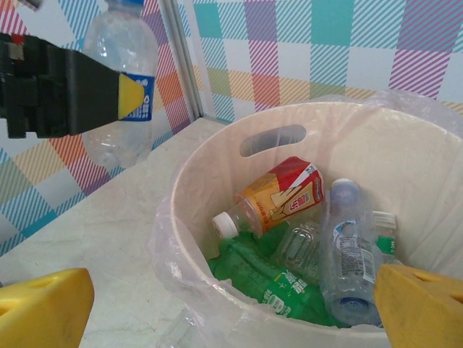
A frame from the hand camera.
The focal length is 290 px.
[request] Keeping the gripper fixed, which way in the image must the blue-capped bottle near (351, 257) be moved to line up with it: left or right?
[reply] left
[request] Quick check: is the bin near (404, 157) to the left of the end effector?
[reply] No
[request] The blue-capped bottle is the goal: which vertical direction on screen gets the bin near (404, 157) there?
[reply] down
